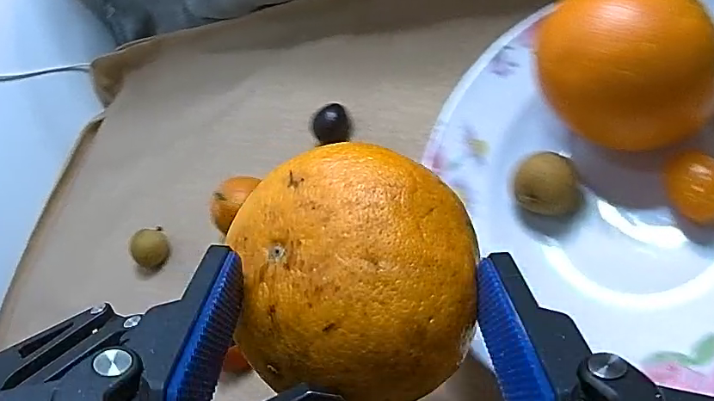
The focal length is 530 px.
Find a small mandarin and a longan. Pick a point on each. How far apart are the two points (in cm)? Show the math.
Small mandarin: pixel (698, 187), depth ≈ 15.8 cm
Longan: pixel (545, 182), depth ≈ 19.3 cm
Difference across the image ≈ 4.8 cm
Depth difference = 19.3 - 15.8 = 3.5 cm
Straight-line distance = √(difference across the image² + depth difference²) = √(4.8² + 3.5²) = 5.9 cm
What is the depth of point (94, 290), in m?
0.365
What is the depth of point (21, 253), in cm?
45.0
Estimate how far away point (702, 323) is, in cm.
13.8
